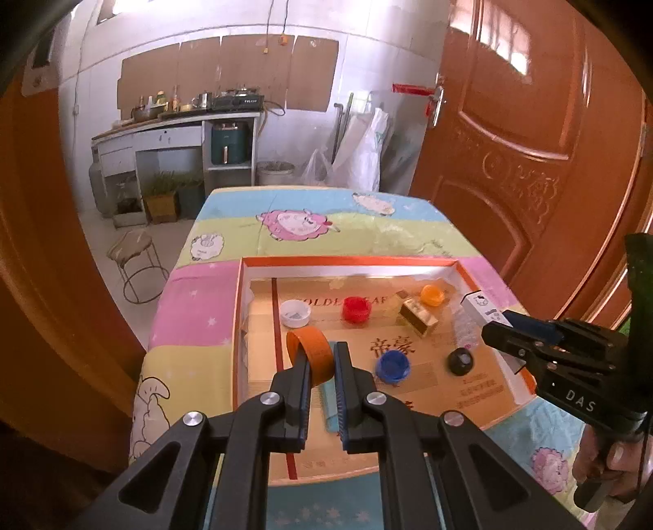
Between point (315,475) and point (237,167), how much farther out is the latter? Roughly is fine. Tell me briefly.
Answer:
Point (237,167) is farther from the camera than point (315,475) by 1280 mm.
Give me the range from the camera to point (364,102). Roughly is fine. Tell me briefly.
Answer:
Looking through the camera, point (364,102) is about 1621 mm away.
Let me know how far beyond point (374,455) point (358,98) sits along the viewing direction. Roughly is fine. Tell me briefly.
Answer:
Subtracting the depth of point (374,455) from that of point (358,98) gives 1426 mm.
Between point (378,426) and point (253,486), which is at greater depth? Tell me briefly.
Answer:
Of the two, point (378,426) and point (253,486), the farther is point (378,426).
